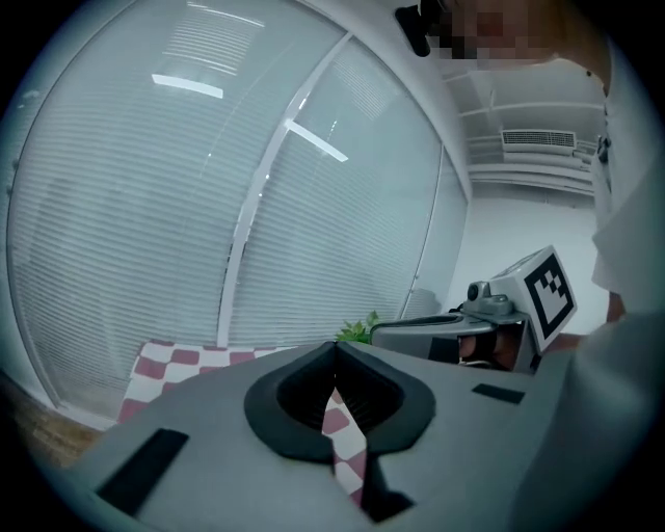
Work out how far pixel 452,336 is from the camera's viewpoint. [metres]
The z-distance from the camera to pixel 452,336 is 0.092m.
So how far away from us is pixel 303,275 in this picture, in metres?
Relative to the camera, pixel 303,275 sits at a depth of 0.578m.
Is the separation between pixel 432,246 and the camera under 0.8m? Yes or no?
No.
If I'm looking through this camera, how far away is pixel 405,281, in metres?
The camera is separated from pixel 405,281 by 0.981m.
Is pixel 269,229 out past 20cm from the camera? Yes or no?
Yes.
